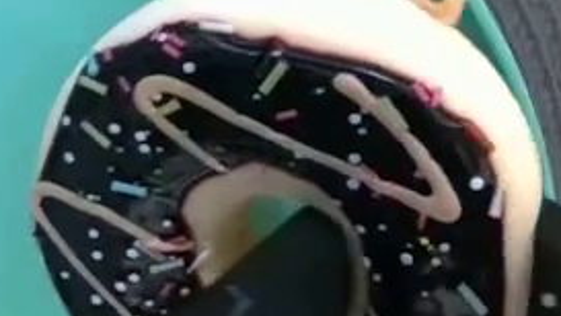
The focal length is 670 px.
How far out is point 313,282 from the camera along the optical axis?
7.7 centimetres

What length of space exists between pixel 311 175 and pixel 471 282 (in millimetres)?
25

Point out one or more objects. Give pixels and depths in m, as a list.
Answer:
- chocolate donut [282,210]: 0.097 m

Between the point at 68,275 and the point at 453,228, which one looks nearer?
the point at 453,228

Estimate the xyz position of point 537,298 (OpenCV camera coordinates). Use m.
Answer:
(0.037, 0.020, 0.093)

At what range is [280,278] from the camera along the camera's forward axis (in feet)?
0.25

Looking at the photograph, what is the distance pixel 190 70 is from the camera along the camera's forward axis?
3.37 inches

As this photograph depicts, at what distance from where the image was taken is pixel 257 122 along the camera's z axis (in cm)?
8.6

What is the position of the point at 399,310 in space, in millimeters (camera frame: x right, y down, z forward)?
(16, 21, 91)

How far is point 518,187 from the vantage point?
83 mm

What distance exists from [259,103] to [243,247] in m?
0.03

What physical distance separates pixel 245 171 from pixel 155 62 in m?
0.02

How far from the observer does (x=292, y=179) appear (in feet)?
0.29

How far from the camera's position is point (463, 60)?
82mm

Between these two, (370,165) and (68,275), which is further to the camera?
(68,275)

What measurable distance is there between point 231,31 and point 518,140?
0.127ft

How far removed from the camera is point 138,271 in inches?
4.03
